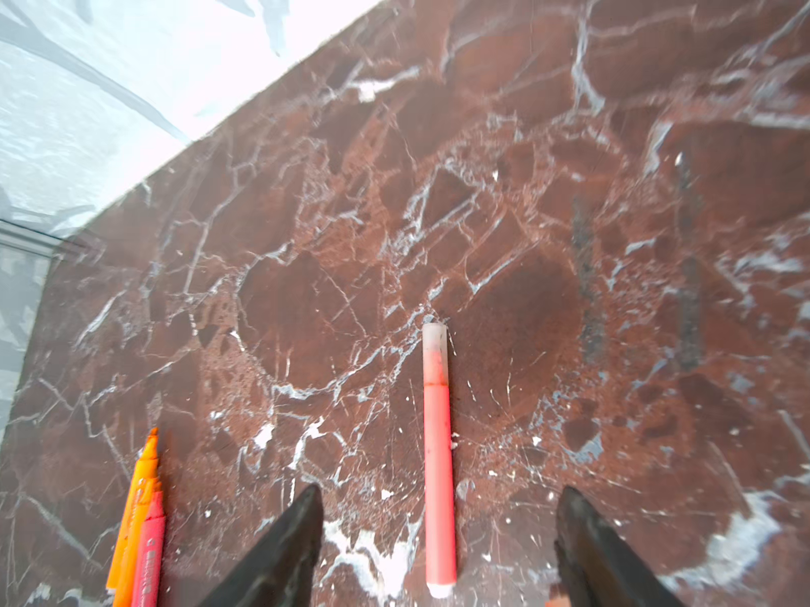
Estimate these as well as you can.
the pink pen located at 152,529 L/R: left
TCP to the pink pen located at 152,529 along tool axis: 11.5 centimeters
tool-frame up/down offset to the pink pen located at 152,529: down: 19.4 centimeters
